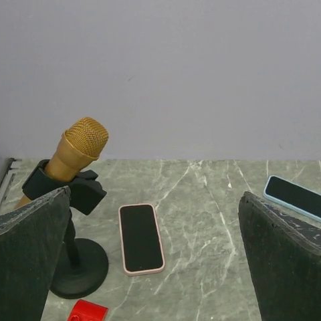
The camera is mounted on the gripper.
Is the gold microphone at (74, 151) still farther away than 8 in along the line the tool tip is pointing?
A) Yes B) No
B
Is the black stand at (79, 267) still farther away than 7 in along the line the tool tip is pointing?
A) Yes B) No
B
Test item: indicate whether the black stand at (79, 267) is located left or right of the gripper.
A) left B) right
A
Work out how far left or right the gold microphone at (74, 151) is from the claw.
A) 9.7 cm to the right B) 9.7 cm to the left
B
